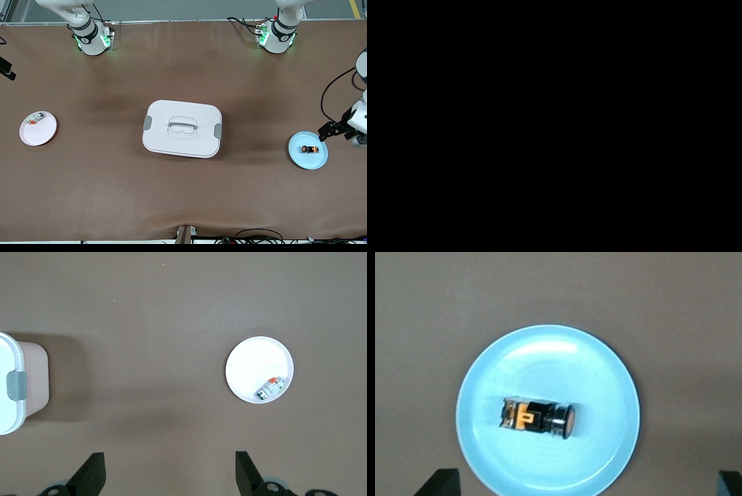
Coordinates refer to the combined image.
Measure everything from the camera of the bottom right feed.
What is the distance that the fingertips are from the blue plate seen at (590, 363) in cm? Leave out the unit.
28.9
